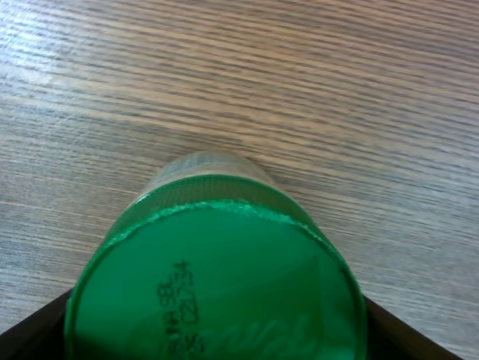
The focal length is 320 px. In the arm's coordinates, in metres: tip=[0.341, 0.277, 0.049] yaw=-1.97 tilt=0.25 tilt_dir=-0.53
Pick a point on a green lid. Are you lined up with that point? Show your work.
Green lid: pixel (216, 281)
Where the gripper would land: (213, 298)
Gap right in the image ≈ 0.000 m
Gap up in the image ≈ 0.018 m
Image right, in the arm's axes = (cos(yaw), sin(yaw)) = (cos(-1.97), sin(-1.97)) = (-0.389, -0.921)
Image up, in the arm's axes = (-sin(yaw), cos(yaw)) = (0.921, -0.389)
Move = gap right × image right + gap up × image up = 0.000 × (-0.389, -0.921) + 0.018 × (0.921, -0.389) = (0.017, -0.007) m
Goal = tip + move = (0.341, 0.277) + (0.017, -0.007) = (0.358, 0.270) m
Distance to move = √(0.017² + (-0.007)²) = 0.018 m
Lined up (within 0.02 m)? 0.018 < 0.02, so yes
